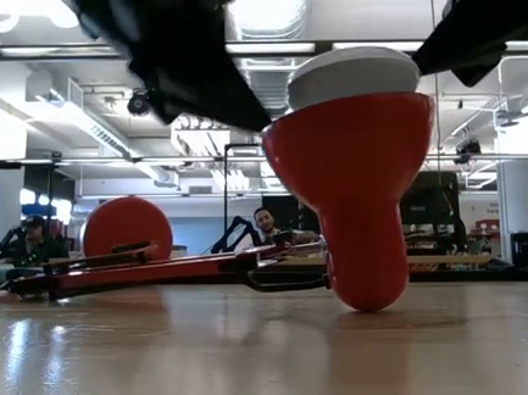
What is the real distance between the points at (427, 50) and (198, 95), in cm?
16.4
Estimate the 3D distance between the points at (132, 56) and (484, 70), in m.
0.287
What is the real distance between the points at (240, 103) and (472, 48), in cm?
16.3
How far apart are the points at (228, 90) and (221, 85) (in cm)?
0.5
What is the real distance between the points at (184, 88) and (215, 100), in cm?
2.0
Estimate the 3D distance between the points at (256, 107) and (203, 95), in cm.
3.7
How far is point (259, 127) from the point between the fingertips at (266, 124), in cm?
0.9
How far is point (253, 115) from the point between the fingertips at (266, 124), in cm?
1.6
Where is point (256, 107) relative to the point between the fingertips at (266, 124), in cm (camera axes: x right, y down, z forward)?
-0.6, -0.8, -1.3
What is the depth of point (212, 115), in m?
0.282
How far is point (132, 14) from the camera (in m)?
0.184
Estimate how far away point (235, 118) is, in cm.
28.2
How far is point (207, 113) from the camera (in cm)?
28.3
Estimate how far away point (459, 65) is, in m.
0.296
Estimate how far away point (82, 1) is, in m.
0.247
